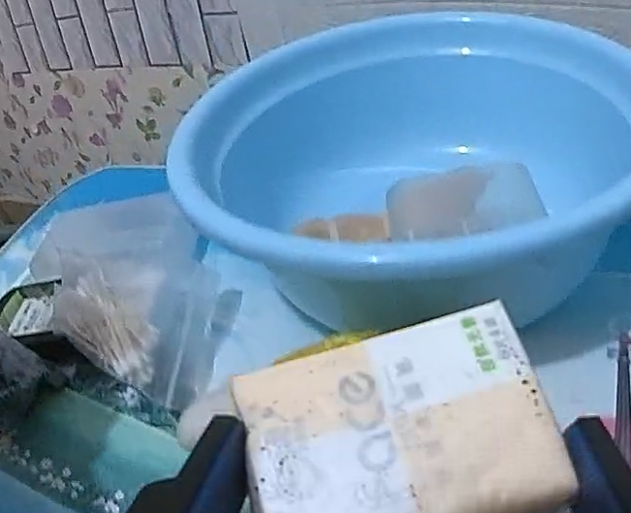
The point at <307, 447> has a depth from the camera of 11.0 centimetres.
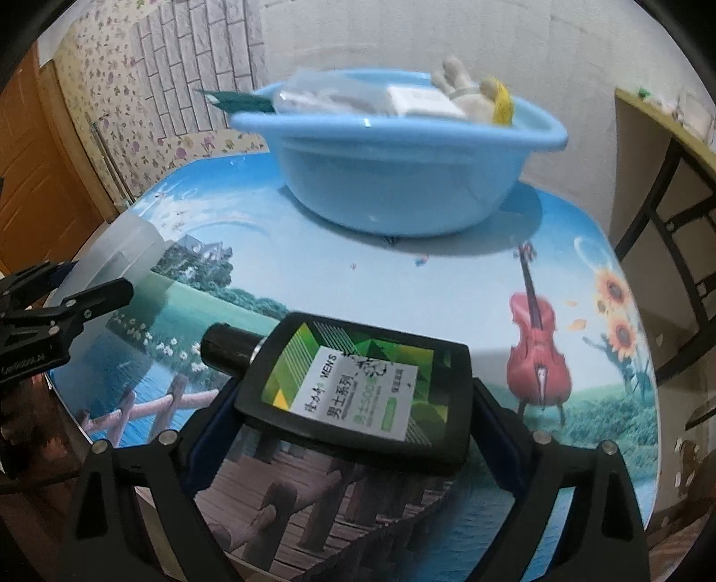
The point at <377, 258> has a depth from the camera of 17.6 centimetres.
